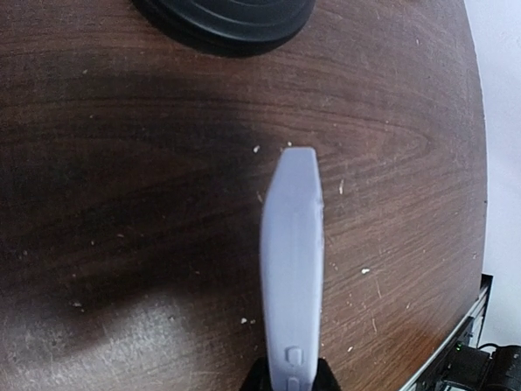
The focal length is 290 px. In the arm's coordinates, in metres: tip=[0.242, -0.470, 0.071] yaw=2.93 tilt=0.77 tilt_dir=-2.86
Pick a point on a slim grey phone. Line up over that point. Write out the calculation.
Slim grey phone: at (293, 261)
Going straight down, the gripper lands at: (212, 316)
Offset right in the picture ≈ -0.020 m (measured in the arm's xy plane; from this camera angle, the point appears right of the landing spot)
Offset up in the picture ≈ 0.048 m
Picture right, in the arm's axes = (cos(yaw), sin(yaw)) = (cos(2.93), sin(2.93)) = (-0.978, 0.210)
Picture up, in the arm's axes = (-sin(yaw), cos(yaw)) = (-0.210, -0.978)
Move = offset right × picture right + offset up × picture up = -0.020 × (-0.978, 0.210) + 0.048 × (-0.210, -0.978) = (0.009, -0.051) m
Goal = tip + move = (0.242, -0.470) + (0.009, -0.051) = (0.251, -0.521) m
Distance to move = √(0.009² + (-0.051)²) = 0.052 m
Already lined up (within 0.02 m)? 0.052 ≥ 0.02, so no
